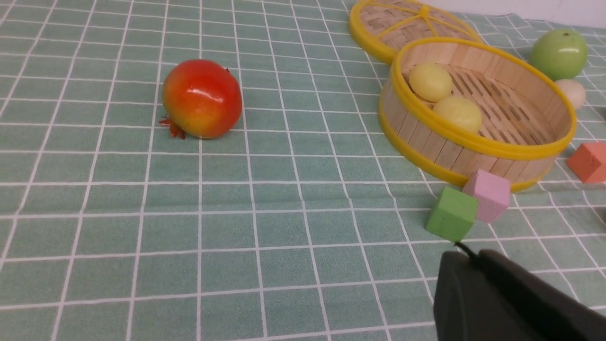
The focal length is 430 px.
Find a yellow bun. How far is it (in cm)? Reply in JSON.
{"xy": [430, 81], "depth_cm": 50.2}
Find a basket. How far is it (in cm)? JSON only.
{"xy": [524, 135], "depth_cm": 50.0}
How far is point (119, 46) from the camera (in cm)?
52.8
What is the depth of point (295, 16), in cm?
66.9
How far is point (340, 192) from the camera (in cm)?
42.5
